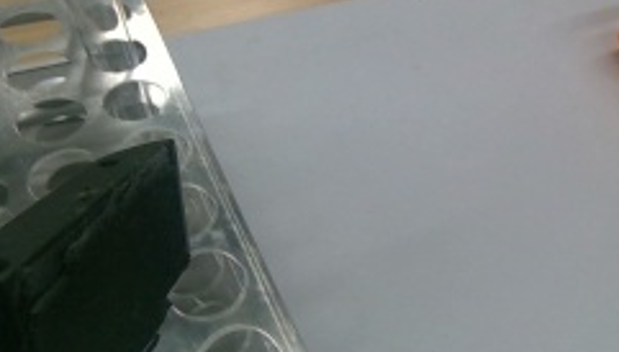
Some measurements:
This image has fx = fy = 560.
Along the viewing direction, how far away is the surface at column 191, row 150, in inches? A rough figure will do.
7
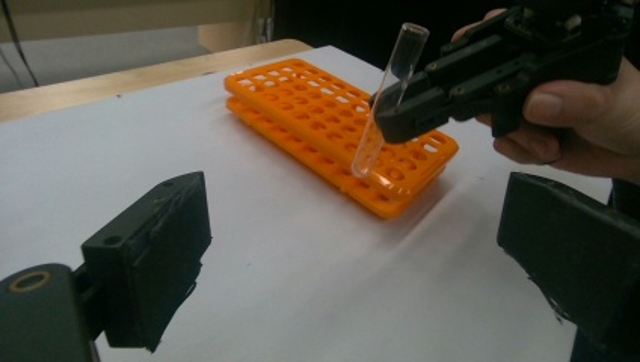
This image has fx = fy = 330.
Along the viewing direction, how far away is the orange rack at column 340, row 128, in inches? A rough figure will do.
13
